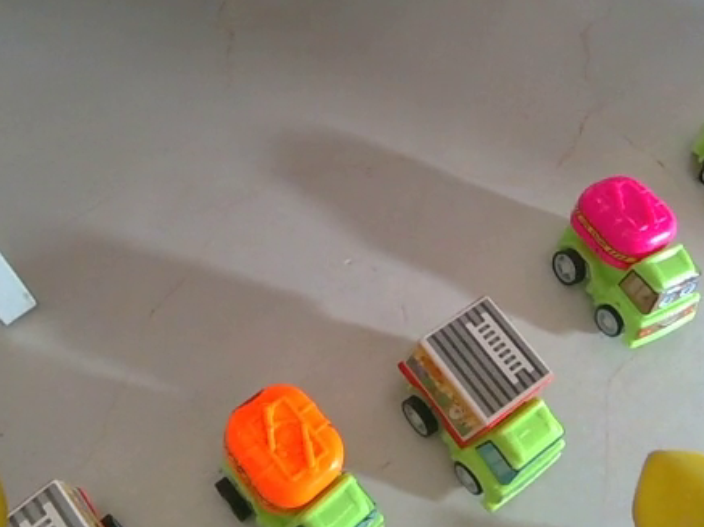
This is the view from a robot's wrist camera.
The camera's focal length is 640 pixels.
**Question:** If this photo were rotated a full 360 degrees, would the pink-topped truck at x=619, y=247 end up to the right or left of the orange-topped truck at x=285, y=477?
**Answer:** Right.

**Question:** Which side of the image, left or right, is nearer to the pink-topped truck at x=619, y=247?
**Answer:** Right.

